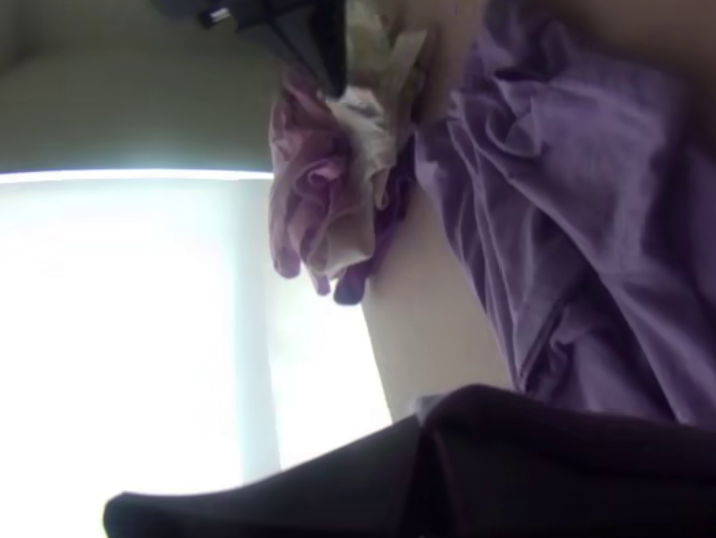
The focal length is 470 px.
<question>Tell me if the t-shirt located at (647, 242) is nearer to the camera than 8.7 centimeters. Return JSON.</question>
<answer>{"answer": false}</answer>
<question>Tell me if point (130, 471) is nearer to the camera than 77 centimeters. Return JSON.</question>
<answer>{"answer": true}</answer>
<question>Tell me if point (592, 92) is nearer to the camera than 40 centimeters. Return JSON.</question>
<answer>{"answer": true}</answer>
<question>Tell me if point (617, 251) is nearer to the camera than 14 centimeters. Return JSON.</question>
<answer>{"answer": false}</answer>
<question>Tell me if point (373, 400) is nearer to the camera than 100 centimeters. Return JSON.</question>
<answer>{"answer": true}</answer>
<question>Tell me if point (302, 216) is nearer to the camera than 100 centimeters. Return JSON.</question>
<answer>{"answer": true}</answer>
